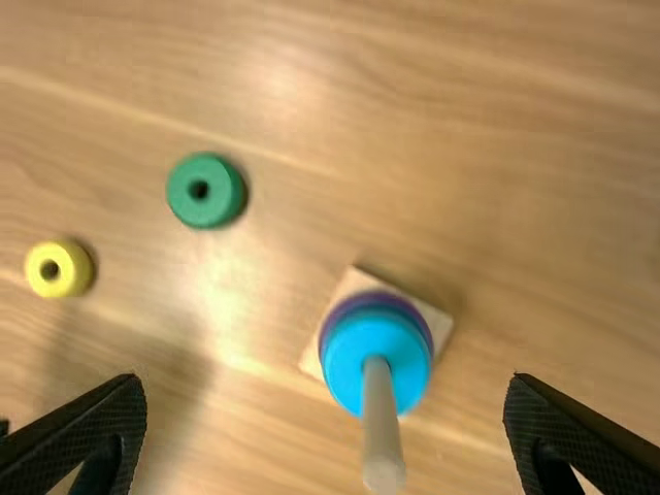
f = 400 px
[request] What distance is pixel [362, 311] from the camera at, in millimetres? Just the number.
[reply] 249
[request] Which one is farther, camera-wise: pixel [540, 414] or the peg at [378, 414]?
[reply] peg at [378, 414]
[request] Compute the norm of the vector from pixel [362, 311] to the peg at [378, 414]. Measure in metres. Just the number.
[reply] 0.09
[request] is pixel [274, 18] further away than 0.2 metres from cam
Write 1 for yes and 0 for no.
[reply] 1
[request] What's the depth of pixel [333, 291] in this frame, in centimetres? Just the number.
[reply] 31
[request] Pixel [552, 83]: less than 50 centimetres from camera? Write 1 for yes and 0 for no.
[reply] 1
